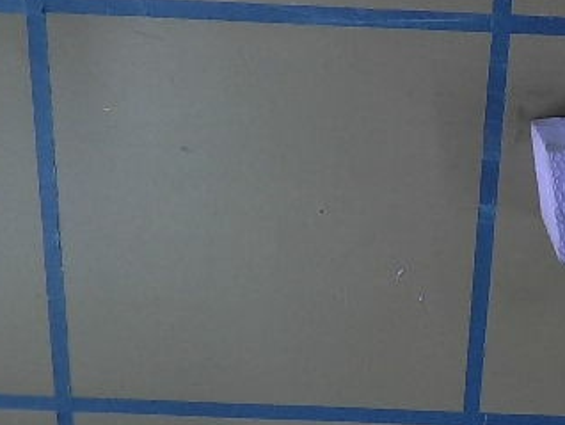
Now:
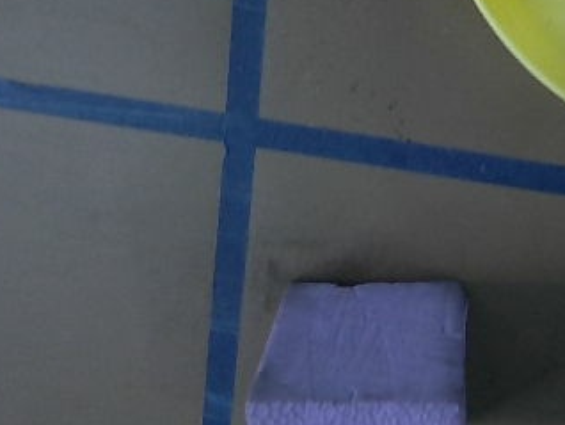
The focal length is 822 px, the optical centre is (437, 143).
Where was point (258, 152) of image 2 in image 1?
[511, 36]
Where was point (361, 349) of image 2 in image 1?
out of view
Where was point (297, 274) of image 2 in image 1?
[535, 113]
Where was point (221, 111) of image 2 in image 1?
[489, 13]
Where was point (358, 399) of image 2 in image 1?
out of view
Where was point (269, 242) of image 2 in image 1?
[517, 94]
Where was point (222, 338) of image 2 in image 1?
[489, 163]
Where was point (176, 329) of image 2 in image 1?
[460, 161]
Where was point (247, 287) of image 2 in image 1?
[505, 126]
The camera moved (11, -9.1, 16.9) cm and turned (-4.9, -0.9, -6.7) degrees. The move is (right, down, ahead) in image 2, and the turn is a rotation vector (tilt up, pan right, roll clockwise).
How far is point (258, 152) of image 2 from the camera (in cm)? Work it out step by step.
Same point in image 1: (511, 36)
Lens distortion: small
Corrected for the turn = (511, 36) rotated by (4.9, 0.9, 6.7) degrees = (542, -26)
Shift in x = 542 - 258 = 284 px
Pixels from centre = 542 - 437 = 105 px
Depth = (focal length · move right - pixels from centre · move ahead) / shift = (822 · 11 - 105 · 16.9) / 284 = (9042 - 1774.5) / 284 = 7267.5 / 284 = 25.6 cm
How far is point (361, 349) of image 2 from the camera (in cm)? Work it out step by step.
Same point in image 1: out of view, so can't triangulate
Depth by eye ≈ 24.0 cm
